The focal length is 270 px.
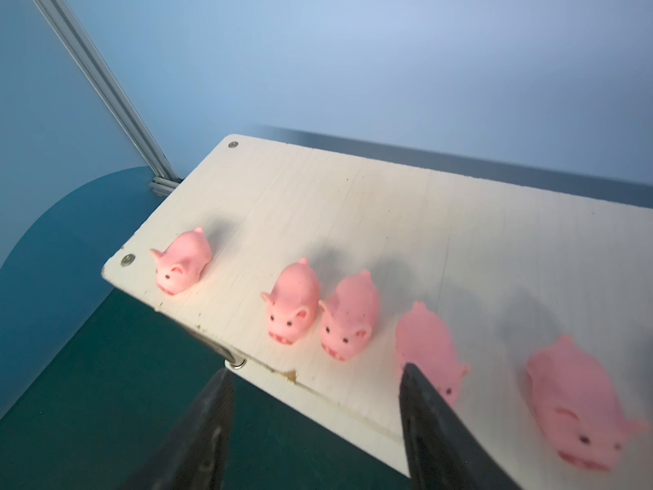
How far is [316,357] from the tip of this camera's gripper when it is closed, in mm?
82

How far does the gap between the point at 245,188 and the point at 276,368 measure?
0.16 m

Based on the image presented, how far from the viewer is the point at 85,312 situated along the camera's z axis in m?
0.61

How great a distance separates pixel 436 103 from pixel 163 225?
1.067 ft

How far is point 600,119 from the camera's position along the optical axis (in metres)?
0.28

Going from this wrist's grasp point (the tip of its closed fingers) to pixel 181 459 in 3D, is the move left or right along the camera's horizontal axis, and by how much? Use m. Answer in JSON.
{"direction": "left", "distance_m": 0.026}

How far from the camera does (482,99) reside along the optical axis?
11.93 inches

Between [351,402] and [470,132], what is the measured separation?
1.031ft

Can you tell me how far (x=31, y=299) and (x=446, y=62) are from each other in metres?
0.81

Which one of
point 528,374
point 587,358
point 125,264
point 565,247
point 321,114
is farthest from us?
point 321,114

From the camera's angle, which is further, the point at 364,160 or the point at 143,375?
the point at 143,375

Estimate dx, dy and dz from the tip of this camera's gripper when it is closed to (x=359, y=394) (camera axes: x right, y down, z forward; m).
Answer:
(0.026, 0.035, 0.066)

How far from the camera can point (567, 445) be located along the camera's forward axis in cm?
13.5

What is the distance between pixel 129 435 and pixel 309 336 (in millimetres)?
507

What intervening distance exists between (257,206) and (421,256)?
148 mm

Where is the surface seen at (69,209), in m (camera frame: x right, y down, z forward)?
(-0.545, -0.070, 0.543)

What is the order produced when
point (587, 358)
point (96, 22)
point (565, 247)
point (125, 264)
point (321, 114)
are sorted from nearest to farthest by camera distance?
point (587, 358) < point (565, 247) < point (125, 264) < point (321, 114) < point (96, 22)

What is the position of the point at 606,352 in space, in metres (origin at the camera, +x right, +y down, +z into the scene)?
(0.152, 0.054, 0.165)

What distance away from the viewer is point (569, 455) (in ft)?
0.45

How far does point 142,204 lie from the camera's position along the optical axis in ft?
2.24

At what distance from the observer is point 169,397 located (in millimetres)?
504

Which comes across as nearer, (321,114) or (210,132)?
(321,114)

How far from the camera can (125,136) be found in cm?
60.2

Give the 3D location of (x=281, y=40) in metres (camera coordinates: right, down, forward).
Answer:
(-0.059, -0.249, 0.337)

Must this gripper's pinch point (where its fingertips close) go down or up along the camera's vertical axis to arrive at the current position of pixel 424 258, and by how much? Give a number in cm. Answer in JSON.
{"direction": "up", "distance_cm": 3.5}

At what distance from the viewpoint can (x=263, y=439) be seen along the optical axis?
0.46 m
